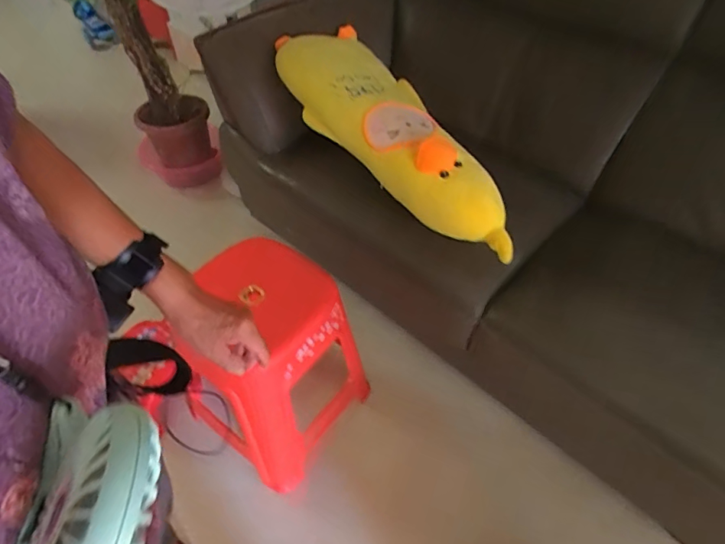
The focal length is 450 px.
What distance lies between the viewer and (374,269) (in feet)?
3.875

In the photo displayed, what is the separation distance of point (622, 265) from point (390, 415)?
0.706 m

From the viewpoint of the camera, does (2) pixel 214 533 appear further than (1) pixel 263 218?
No

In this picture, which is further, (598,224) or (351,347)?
(598,224)

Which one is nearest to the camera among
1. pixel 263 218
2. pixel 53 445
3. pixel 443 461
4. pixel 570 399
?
pixel 53 445

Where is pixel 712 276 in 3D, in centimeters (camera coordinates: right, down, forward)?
(81.7, 1.0, 105.2)

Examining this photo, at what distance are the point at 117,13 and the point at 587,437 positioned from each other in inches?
71.20

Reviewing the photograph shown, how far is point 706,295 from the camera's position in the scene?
1050mm

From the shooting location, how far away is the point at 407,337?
1.257 meters

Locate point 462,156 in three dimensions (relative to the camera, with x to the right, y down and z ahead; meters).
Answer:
(0.221, -0.257, 1.001)

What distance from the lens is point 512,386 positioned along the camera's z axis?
111.0cm

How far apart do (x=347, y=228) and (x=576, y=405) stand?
689 millimetres

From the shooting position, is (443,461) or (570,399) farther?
(443,461)

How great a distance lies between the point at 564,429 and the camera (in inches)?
42.06

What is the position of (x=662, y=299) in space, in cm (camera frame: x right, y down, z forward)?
(72.2, 6.5, 108.5)

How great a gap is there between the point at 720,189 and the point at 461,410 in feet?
3.137

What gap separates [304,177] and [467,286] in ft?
1.762

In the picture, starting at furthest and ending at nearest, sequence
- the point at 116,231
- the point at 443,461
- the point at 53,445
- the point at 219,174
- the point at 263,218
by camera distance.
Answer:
the point at 219,174 → the point at 263,218 → the point at 443,461 → the point at 116,231 → the point at 53,445

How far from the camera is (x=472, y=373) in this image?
3.855ft

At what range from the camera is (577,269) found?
114.3cm

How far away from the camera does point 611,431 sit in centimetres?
97.2

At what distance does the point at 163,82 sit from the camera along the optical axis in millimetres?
1634

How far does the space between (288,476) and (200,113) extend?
1377 mm
